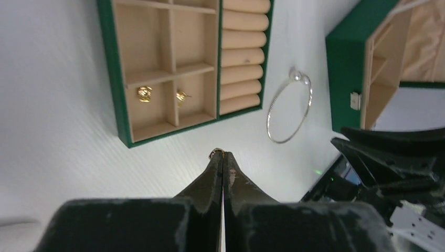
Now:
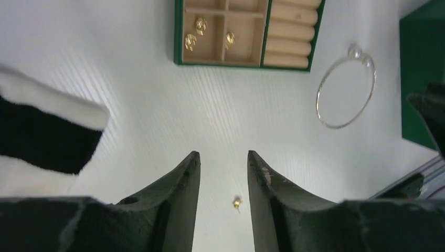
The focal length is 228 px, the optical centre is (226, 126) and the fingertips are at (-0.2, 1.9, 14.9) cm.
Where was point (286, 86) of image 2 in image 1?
[242, 125]
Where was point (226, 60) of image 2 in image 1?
[180, 121]
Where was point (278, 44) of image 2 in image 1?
[231, 91]
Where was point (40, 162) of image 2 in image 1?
out of view
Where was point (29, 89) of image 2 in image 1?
out of view
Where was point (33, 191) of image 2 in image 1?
out of view
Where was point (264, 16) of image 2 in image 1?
[214, 70]
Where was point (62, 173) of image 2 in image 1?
out of view
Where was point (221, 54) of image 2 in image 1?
[174, 118]
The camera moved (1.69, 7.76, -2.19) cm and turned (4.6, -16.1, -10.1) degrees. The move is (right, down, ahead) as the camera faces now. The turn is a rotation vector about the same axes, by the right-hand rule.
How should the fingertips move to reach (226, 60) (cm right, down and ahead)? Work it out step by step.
In image 1: (180, 121)
Lens distortion: small
Corrected for the turn = (180, 121) rotated by (-4.6, 16.1, 10.1) degrees = (244, 137)
Disparity in y = 137 - 60 = 77 px
Pixels from centre = 137 - 126 = 11 px
Depth = (focal length × move down - pixels from centre × move ahead) / disparity = (228 × 7.76 - 11 × (-2.19)) / 77 = (1769.28 - (-24.09)) / 77 = 1793.37 / 77 = 23.3 cm
Right of the camera = (x - centre x) × depth / focal length = (226 - 226) × 23.3 / 228 = 0.0 cm
Down from the camera = (y - centre y) × depth / focal length = (60 - 126) × 23.3 / 228 = -6.7 cm
From the fingertips = (right, down, depth) - fingertips = (0.0, -6.7, 23.3) - (-0.2, 1.9, 14.9) = (0.2, -8.6, 8.4) cm
Between the fingers? no
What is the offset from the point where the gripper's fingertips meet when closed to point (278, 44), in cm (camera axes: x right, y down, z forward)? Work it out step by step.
In image 1: (231, 91)
Lens distortion: small
Corrected for the turn = (231, 91) rotated by (-4.6, 16.1, 10.1) degrees = (301, 116)
Disparity in y = 116 - 44 = 72 px
Pixels from centre = 116 - 126 = -10 px
Depth = (focal length × move down - pixels from centre × move ahead) / disparity = (228 × 7.76 - (-10) × (-2.19)) / 72 = (1769.28 - 21.9) / 72 = 1747.38 / 72 = 24.3 cm
Right of the camera ≈ 5.7 cm
Down from the camera ≈ -8.8 cm
From the fingertips = (right, down, depth) - fingertips = (5.7, -8.8, 24.3) - (-0.2, 1.9, 14.9) = (5.9, -10.7, 9.4) cm
Between the fingers? no
